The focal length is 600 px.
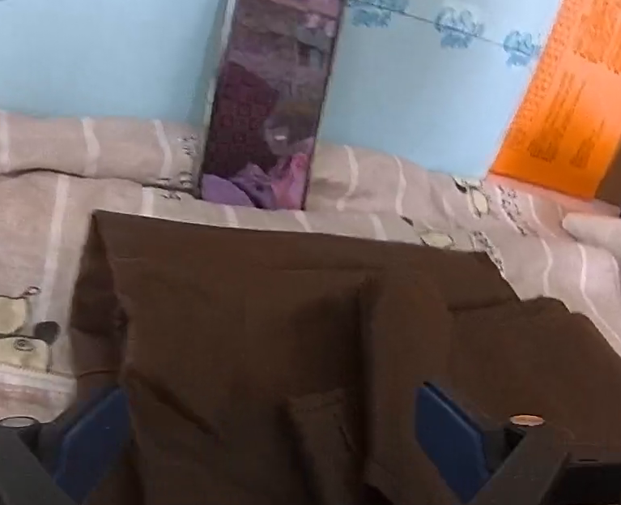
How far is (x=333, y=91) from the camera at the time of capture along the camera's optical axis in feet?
1.33

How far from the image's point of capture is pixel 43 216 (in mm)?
278

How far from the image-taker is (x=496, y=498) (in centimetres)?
7.7

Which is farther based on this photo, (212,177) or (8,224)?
(212,177)

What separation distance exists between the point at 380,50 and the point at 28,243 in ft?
0.88

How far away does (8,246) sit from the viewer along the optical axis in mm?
258

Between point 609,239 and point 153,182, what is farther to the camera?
point 609,239

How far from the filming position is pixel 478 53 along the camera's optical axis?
0.46 m

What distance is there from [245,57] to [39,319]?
0.18 meters

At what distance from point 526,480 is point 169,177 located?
29.2cm

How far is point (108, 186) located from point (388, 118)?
0.743 ft

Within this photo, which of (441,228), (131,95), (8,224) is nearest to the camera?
(8,224)

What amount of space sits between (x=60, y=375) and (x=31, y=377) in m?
0.01

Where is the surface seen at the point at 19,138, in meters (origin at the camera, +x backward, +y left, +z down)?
(-0.288, 0.152, -0.060)

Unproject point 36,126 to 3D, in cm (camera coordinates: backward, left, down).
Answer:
(-29.9, 14.7, -6.8)

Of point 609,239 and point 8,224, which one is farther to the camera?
point 609,239

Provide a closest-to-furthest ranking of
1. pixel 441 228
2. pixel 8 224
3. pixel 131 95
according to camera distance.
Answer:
1. pixel 8 224
2. pixel 131 95
3. pixel 441 228

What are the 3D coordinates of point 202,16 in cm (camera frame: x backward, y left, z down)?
(-32.7, 6.1, -13.6)

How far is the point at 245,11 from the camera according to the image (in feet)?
1.04

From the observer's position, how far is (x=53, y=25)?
11.30 inches

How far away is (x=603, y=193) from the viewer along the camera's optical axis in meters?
0.68

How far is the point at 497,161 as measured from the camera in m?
0.62

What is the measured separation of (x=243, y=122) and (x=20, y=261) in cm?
15.0
